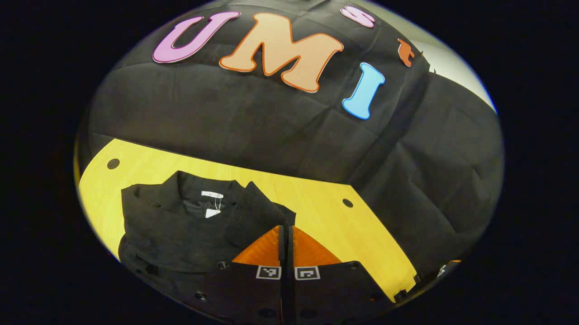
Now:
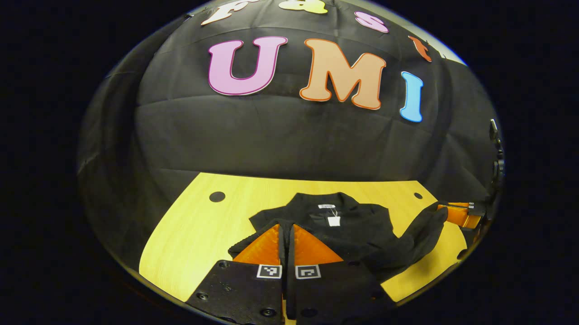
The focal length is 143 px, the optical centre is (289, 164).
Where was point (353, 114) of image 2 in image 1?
[281, 93]
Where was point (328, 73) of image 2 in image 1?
[261, 44]
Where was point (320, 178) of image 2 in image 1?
[225, 162]
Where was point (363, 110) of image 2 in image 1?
[293, 90]
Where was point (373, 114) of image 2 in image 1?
[306, 98]
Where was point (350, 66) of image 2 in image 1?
[293, 41]
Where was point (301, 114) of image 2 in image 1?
[216, 84]
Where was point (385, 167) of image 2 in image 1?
[312, 162]
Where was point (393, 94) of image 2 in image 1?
[340, 81]
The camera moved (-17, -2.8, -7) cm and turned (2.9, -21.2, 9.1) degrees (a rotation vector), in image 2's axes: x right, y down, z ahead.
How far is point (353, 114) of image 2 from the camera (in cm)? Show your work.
Same point in image 1: (281, 93)
Lens distortion: too large to triangulate
Depth ≈ 46.6 cm
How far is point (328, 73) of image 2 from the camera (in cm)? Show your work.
Same point in image 1: (261, 44)
Lens distortion: too large to triangulate
Depth ≈ 39.1 cm
